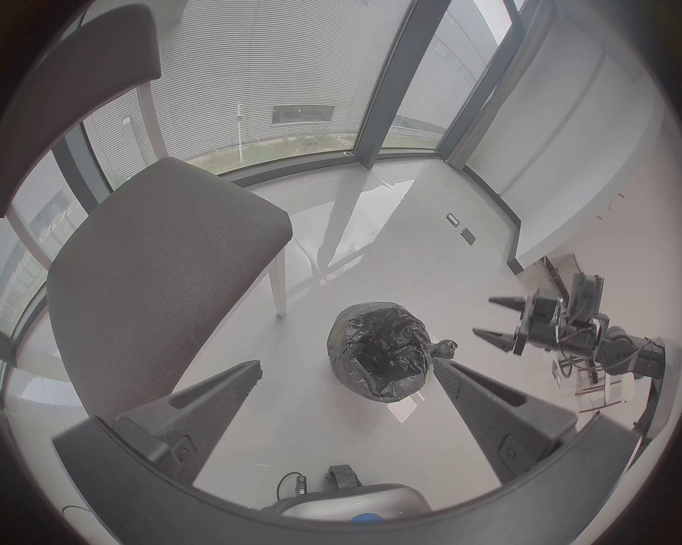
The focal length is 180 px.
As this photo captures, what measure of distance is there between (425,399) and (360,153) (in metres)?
1.475

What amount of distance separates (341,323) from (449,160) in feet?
8.290

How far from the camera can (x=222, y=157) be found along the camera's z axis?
2.258ft

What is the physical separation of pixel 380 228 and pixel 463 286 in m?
0.573

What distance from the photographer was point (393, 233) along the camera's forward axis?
3.114 feet

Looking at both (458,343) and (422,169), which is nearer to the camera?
(458,343)

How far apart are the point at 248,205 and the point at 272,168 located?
31.41 inches

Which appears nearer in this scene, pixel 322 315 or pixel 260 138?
pixel 322 315

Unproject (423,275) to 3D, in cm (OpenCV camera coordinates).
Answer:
(40.9, 0.8, 86.3)

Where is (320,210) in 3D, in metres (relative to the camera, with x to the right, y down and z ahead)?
(-0.100, -0.315, 0.884)

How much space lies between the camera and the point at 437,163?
1.788 m

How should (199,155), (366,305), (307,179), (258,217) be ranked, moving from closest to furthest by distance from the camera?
(258,217) < (366,305) < (199,155) < (307,179)

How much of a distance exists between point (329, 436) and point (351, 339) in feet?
1.234

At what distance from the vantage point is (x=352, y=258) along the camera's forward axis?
796 mm

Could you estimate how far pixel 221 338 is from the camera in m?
0.512

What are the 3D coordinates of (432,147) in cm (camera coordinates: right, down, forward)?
(111.2, -152.1, 181.1)

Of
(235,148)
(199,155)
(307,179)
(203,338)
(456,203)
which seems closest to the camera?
(203,338)

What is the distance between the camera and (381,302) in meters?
0.459

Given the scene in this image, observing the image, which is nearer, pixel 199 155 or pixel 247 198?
pixel 247 198

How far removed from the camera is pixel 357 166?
1199mm

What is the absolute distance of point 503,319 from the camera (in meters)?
0.894

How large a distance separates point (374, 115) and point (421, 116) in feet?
2.310

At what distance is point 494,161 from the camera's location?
1649 mm
